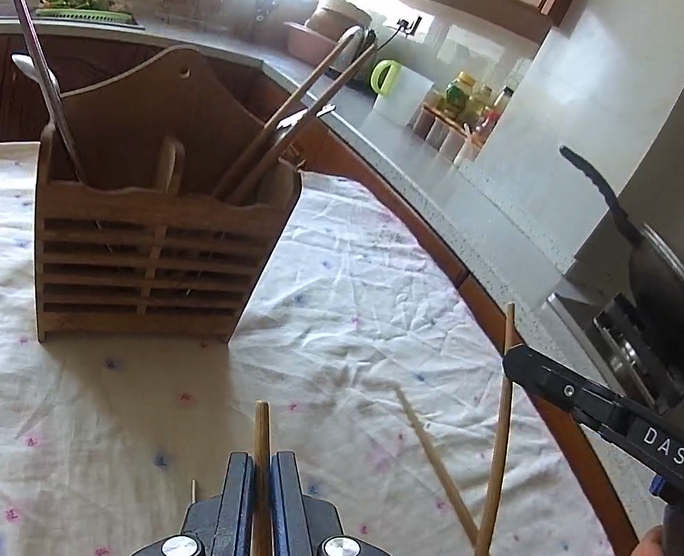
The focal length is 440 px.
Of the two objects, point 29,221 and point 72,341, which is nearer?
point 72,341

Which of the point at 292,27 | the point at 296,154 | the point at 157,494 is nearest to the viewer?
the point at 157,494

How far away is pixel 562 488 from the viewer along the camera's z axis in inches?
14.72

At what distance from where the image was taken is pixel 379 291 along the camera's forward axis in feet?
1.562

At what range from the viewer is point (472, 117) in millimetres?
1202

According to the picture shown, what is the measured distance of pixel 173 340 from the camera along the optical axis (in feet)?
0.940

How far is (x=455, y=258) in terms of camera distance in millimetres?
628

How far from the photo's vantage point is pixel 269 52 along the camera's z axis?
53.40 inches

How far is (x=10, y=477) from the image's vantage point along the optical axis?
0.156 meters

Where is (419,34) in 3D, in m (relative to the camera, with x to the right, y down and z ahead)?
(0.329, -0.917, 1.440)

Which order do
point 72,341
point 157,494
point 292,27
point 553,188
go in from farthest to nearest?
point 292,27 → point 553,188 → point 72,341 → point 157,494

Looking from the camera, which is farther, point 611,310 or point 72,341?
point 611,310

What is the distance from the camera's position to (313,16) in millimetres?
1458

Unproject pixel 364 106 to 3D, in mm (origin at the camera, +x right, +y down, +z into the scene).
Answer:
(79, -477, 1148)

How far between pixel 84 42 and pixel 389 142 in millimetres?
812

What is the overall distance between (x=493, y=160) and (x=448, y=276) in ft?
1.497

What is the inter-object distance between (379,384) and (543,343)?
264 millimetres

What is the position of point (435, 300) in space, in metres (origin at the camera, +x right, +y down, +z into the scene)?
(0.113, 0.025, 0.520)

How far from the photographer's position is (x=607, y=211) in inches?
28.43

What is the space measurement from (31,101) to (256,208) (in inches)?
43.37

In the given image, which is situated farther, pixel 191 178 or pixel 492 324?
pixel 492 324

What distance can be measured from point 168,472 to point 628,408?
0.231 m

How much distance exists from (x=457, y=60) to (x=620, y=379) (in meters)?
1.157
